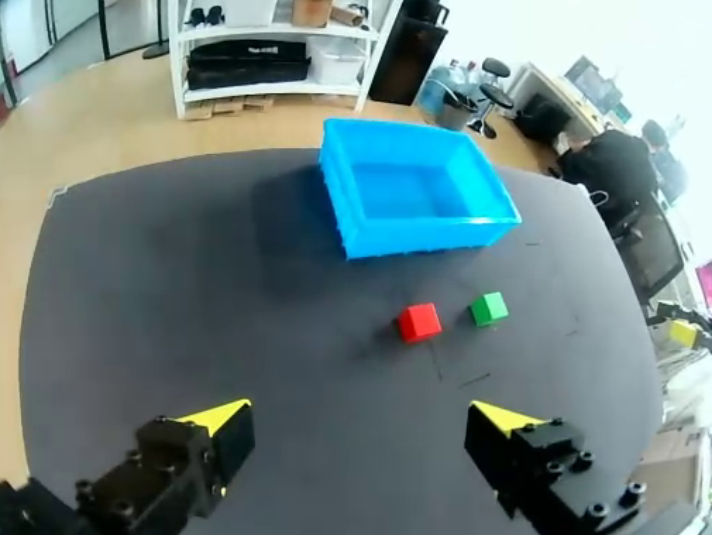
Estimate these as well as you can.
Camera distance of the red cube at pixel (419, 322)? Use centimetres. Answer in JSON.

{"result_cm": 27.7}

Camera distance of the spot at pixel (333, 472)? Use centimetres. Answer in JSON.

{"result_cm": 21.8}

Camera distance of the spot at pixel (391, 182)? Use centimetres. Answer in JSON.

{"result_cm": 39.5}

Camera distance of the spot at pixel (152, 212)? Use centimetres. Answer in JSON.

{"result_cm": 29.4}

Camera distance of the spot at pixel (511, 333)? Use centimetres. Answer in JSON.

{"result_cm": 33.6}

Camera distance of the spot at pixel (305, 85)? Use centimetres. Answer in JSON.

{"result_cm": 150.0}

